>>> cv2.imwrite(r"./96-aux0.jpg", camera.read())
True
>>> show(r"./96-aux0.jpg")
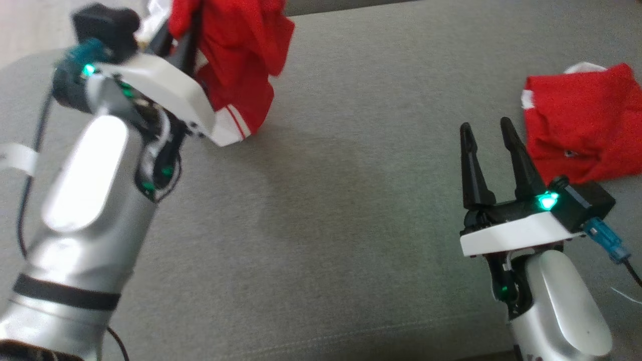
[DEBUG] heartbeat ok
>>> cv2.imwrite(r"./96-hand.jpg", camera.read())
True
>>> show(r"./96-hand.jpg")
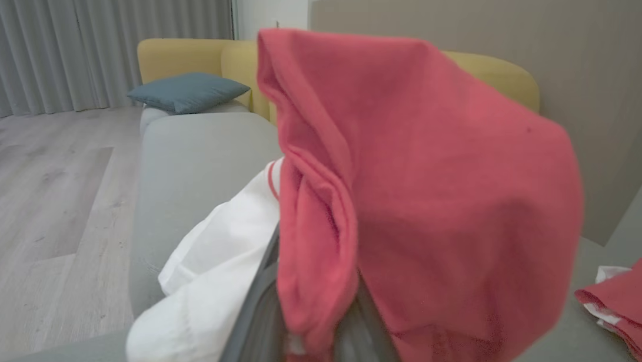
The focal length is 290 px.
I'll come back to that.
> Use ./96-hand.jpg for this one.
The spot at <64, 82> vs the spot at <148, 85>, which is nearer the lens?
Looking at the spot at <64, 82> and the spot at <148, 85>, the camera sits closer to the spot at <148, 85>.
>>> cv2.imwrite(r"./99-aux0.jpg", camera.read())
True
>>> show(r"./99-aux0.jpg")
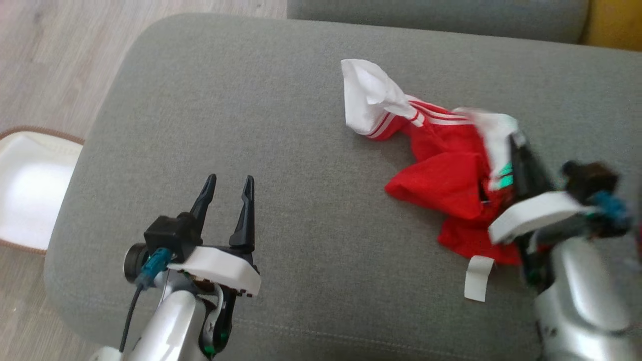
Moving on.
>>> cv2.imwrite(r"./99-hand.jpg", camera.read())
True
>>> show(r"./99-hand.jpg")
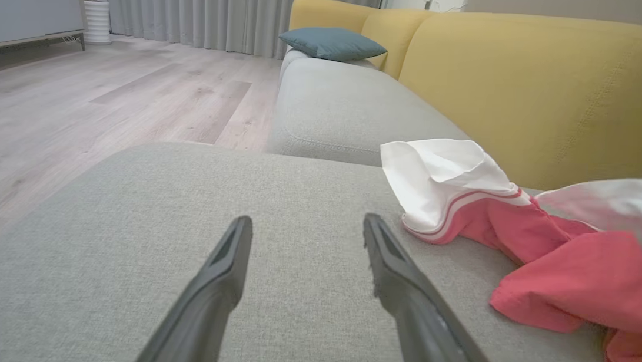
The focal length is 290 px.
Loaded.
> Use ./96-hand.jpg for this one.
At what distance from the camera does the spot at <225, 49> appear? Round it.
Seen from the camera, the spot at <225, 49> lies at a depth of 2.30m.
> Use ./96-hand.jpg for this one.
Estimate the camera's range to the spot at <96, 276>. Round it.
The spot at <96, 276> lies at roughly 0.85m from the camera.
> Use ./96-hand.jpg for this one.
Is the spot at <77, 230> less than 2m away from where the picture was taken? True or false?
true
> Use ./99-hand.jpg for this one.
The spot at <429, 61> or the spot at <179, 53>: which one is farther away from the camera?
When the spot at <429, 61> and the spot at <179, 53> are compared by camera distance, the farther is the spot at <179, 53>.
